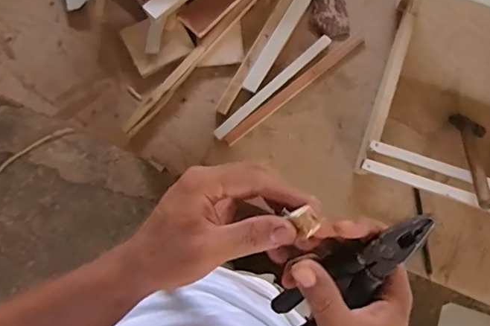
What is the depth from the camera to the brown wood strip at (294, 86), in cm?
72.6
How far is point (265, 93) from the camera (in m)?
0.713
